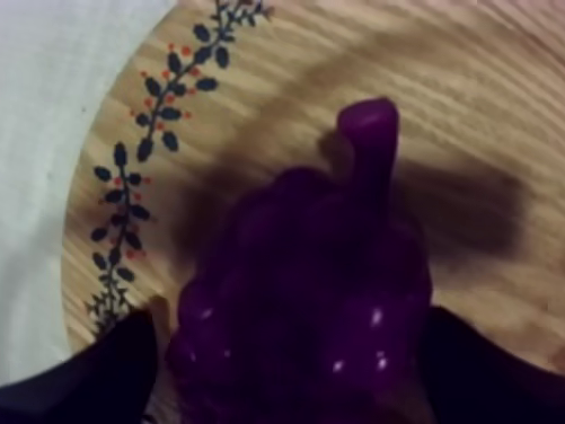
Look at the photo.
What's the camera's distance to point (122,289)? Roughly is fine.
around 0.17 meters
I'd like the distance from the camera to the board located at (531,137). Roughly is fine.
around 0.14 meters
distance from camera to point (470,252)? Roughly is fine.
around 0.15 meters
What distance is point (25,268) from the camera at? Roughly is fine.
around 0.19 meters
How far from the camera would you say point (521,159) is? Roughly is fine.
around 0.14 meters
